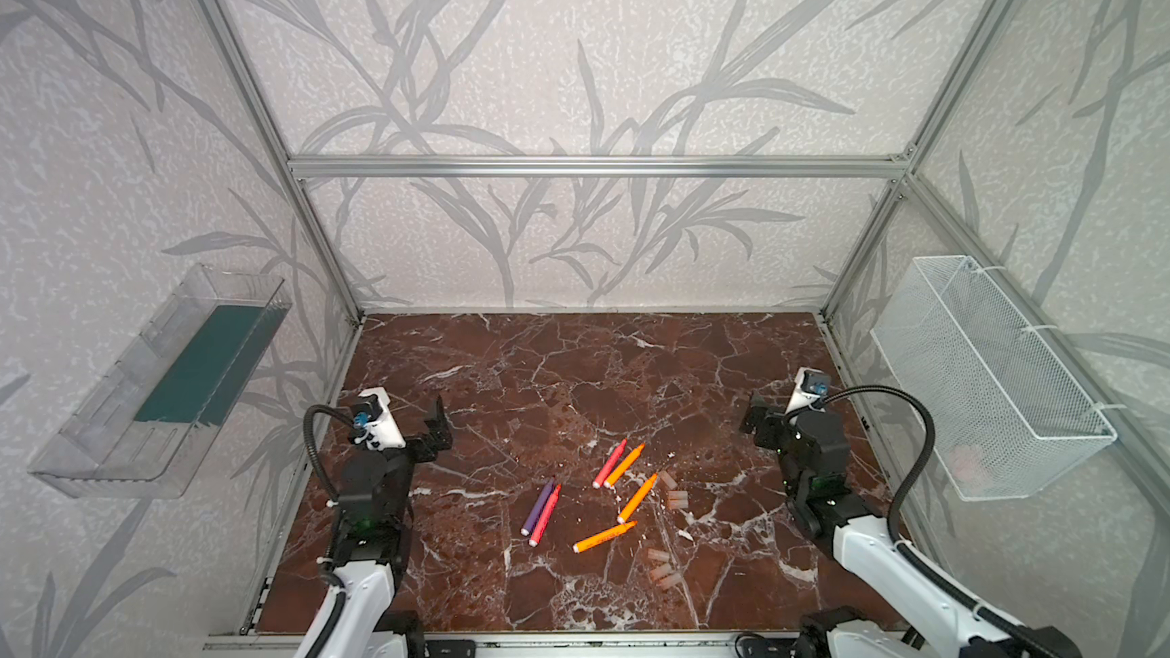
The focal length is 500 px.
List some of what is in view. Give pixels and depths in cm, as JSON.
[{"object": "purple highlighter pen", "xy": [545, 490], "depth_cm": 92.9}, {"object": "white wire mesh basket", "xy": [990, 424], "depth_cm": 78.5}, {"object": "orange highlighter upper pair", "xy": [610, 481], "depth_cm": 94.4}, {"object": "pink highlighter beside purple", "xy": [553, 501], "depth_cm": 91.5}, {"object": "pink highlighter upper pair", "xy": [622, 443], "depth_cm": 99.9}, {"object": "translucent pen cap lowest", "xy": [663, 572], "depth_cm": 84.1}]
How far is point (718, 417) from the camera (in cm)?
104.5
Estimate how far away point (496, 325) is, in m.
1.218
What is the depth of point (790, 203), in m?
1.066
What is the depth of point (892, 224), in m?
1.050
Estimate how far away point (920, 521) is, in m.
0.951
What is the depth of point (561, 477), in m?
0.958
